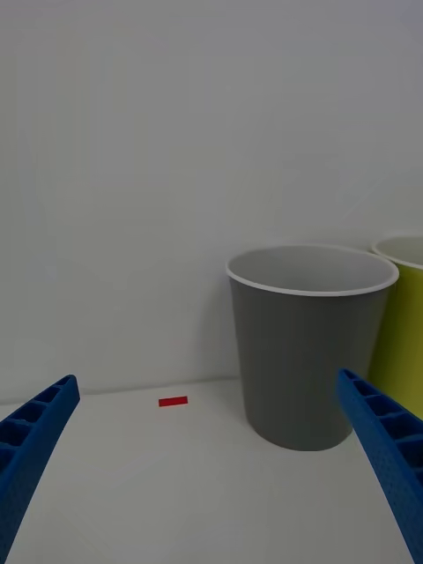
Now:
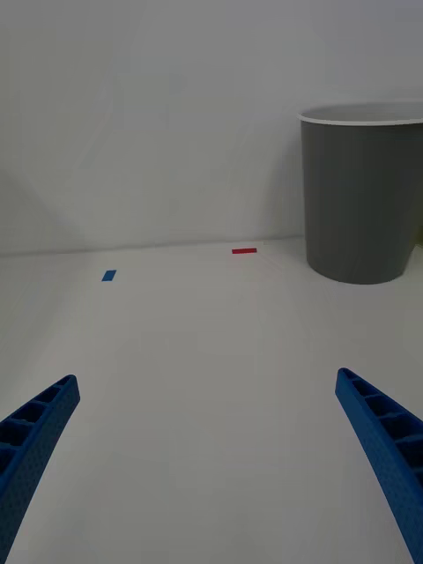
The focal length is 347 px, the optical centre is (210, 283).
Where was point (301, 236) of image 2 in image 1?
[237, 377]
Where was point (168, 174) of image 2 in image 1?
[83, 317]
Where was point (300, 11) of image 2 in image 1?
[223, 165]
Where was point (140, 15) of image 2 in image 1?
[51, 159]
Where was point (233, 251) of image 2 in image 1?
[160, 402]
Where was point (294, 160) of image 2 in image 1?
[225, 301]
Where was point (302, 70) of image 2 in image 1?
[228, 216]
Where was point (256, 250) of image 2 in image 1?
[186, 400]
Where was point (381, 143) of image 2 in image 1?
[316, 313]
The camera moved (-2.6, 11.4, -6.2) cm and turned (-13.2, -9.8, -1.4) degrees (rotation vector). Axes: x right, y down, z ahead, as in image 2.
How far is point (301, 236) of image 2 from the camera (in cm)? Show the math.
Same point in image 1: (237, 377)
Lens distortion: small
With the camera's turn undone = (237, 377) rotated by (13.2, 9.8, 1.4) degrees = (295, 297)
Disparity in y = 297 - 236 = 61 px
Pixels from centre = 297 - 283 = 14 px
Depth = (focal length × move down - pixels from centre × move ahead) / disparity = (347 × 11.4 - 14 × (-6.2)) / 61 = (3955.8 - (-86.8)) / 61 = 4042.6 / 61 = 66.3 cm
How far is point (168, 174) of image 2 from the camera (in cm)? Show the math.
Same point in image 1: (83, 317)
Lens distortion: small
With the camera's turn undone = (83, 317) rotated by (13.2, 9.8, 1.4) degrees = (147, 234)
Disparity in y = 234 - 174 = 60 px
Pixels from centre = 234 - 283 = -49 px
Depth = (focal length × move down - pixels from centre × move ahead) / disparity = (347 × 11.4 - (-49) × (-6.2)) / 60 = (3955.8 - 303.8) / 60 = 3652 / 60 = 60.9 cm
